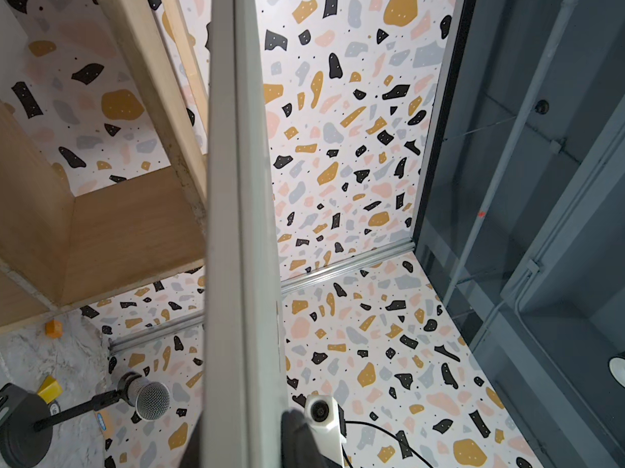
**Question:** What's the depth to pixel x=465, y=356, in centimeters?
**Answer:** 96.1 cm

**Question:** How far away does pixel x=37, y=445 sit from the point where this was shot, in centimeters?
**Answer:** 50.7 cm

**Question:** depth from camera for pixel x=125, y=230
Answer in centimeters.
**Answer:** 43.3 cm

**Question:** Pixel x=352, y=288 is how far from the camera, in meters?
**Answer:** 1.048 m

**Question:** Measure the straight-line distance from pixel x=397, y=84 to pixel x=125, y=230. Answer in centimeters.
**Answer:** 57.7 cm

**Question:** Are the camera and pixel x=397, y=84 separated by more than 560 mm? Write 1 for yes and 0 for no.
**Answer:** 1

